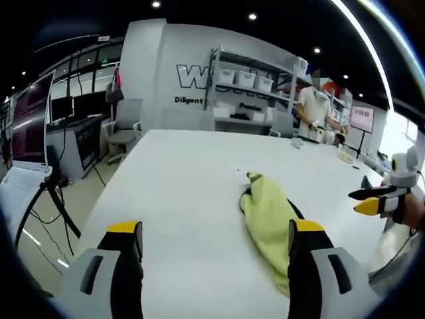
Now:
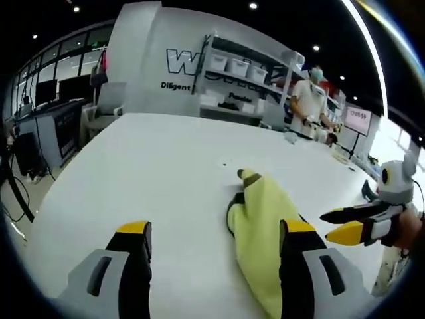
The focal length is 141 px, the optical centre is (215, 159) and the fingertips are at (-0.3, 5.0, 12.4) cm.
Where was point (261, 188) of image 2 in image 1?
[262, 183]
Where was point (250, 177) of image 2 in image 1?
[254, 176]
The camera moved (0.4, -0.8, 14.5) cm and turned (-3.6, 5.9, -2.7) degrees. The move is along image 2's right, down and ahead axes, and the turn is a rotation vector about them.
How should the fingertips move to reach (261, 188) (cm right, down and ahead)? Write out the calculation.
Match in image 1: (262, 183)
Lens distortion: small
Corrected for the turn = (262, 183) rotated by (3.6, -5.9, 2.7) degrees = (245, 175)
Shift in x = 245 - 261 = -16 px
Pixels from centre = 245 - 215 = 30 px
Depth = (focal length × move right - pixels from centre × move ahead) / shift = (141 × 0.4 - 30 × 14.5) / (-16) = (56.4 - 435) / (-16) = -378.6 / (-16) = 23.7 cm
Right of the camera ≈ 8.2 cm
Down from the camera ≈ 5.1 cm
Offset = (right, down, depth) - fingertips = (8.2, 5.1, 23.7) - (-0.3, 5.0, 12.4) = (8.5, 0.1, 11.3) cm
Would closing now pinch that exact spot? no
